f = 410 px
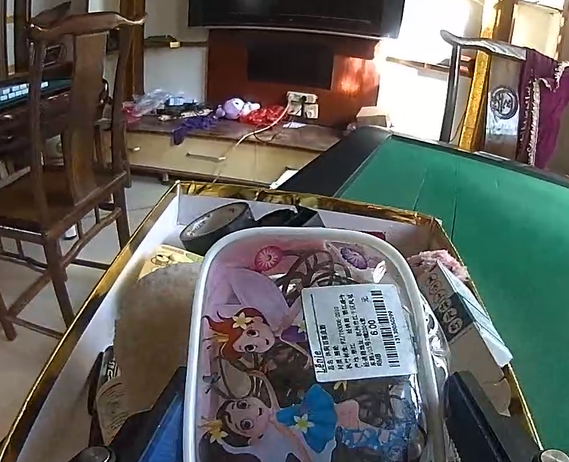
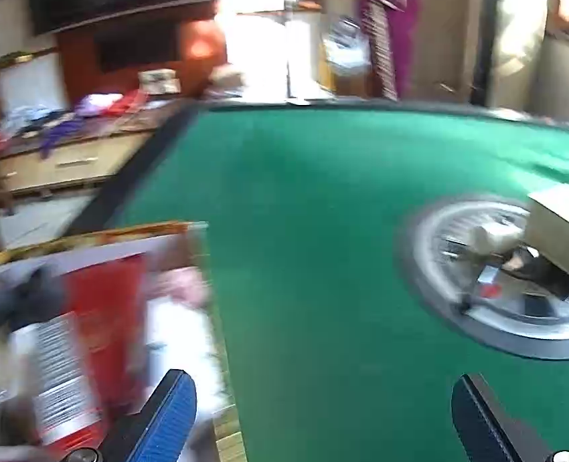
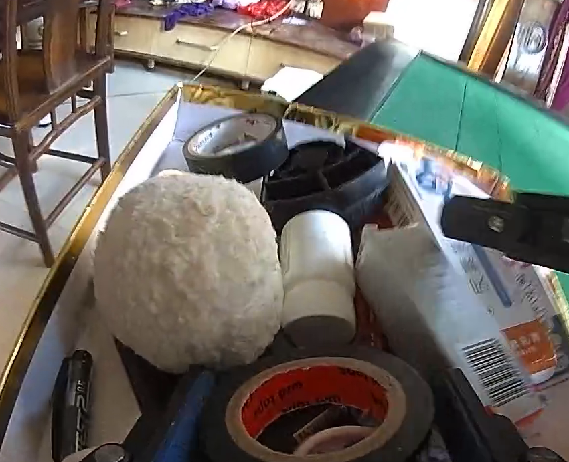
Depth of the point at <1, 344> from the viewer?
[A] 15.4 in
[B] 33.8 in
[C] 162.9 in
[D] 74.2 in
[B] 33.8 in
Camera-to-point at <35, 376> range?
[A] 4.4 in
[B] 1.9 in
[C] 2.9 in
[A] 4.4 in
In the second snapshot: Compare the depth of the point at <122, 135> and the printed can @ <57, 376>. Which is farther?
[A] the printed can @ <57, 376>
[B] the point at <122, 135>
[B] the point at <122, 135>
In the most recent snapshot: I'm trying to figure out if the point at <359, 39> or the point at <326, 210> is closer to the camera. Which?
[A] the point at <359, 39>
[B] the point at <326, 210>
[B] the point at <326, 210>
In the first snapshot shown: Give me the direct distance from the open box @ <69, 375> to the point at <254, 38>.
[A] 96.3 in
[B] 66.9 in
[A] 96.3 in
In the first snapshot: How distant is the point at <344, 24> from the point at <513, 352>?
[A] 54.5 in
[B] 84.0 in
[B] 84.0 in
